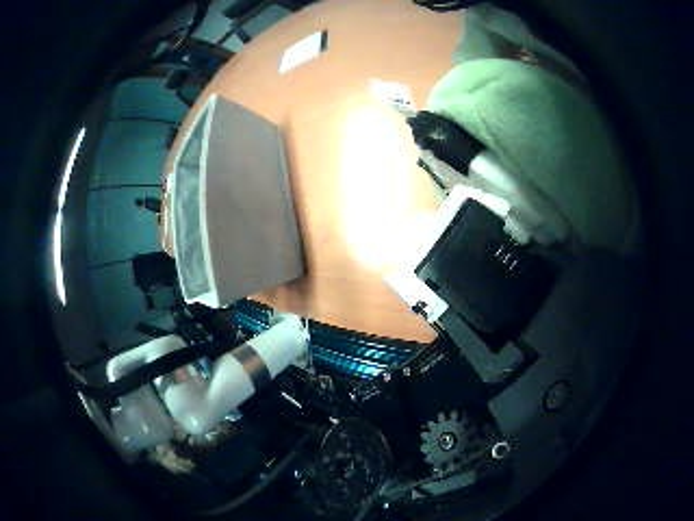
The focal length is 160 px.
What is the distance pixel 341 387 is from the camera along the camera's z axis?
1.210 feet

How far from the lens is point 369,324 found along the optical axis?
258 mm

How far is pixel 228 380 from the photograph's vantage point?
0.195 metres

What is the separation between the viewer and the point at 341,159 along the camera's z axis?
0.778ft

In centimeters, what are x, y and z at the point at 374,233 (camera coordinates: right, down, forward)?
(4.7, -3.2, 23.5)

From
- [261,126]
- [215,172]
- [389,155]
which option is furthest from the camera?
[261,126]

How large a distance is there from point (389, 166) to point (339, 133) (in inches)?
4.18

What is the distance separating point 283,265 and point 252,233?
0.229ft

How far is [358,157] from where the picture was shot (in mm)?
225

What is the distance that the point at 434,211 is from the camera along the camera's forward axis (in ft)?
0.633

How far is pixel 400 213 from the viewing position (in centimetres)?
21.4

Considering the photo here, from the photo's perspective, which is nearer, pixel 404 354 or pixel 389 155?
pixel 389 155

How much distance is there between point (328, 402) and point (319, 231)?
572 millimetres

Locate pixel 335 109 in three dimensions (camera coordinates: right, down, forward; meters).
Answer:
(-0.012, -0.258, 0.226)

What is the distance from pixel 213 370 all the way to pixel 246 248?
243 mm

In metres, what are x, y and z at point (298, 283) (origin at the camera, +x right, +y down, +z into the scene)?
(-0.087, 0.055, 0.313)

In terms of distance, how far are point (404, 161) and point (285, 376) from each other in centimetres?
77.7

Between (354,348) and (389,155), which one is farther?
(354,348)

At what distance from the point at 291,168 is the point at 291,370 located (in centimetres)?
62.2

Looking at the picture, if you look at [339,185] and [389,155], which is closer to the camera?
[389,155]

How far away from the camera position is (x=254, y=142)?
21.7 cm

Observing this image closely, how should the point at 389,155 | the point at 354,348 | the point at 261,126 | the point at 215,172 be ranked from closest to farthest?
the point at 215,172
the point at 389,155
the point at 261,126
the point at 354,348

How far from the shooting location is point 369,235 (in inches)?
9.35
